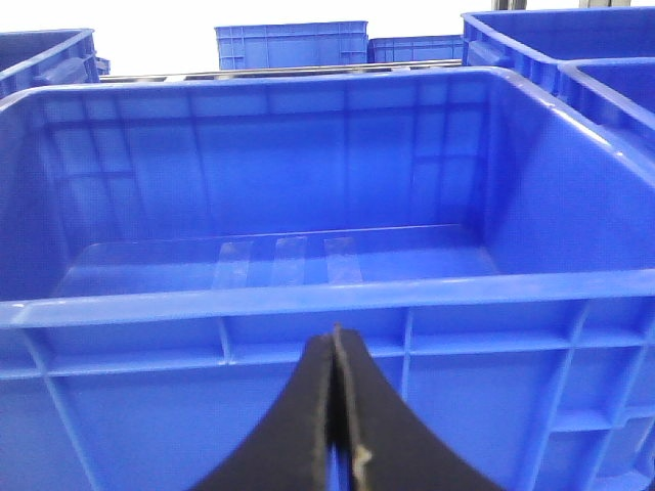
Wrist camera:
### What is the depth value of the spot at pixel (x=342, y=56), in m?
1.405

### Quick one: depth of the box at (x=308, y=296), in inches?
6.9

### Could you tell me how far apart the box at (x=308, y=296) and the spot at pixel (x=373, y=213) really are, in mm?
340

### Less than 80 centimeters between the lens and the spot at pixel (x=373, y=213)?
yes

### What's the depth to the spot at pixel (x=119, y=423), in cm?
20.9

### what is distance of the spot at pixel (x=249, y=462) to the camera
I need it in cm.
6.7

